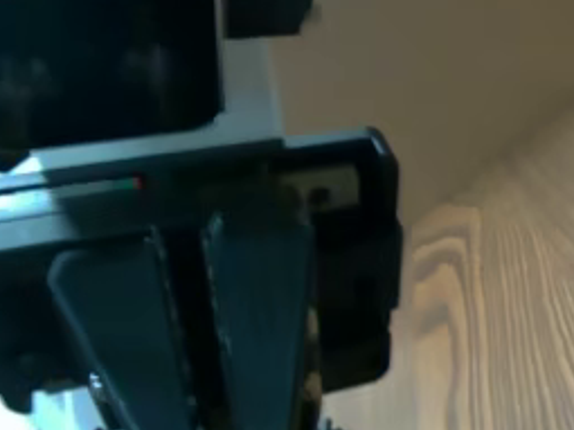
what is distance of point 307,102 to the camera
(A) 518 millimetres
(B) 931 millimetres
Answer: (B) 931 millimetres
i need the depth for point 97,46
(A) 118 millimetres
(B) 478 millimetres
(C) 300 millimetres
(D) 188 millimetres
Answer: (A) 118 millimetres
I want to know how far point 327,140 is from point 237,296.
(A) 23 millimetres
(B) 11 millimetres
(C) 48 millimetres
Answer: (C) 48 millimetres
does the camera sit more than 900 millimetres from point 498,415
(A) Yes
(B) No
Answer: (B) No
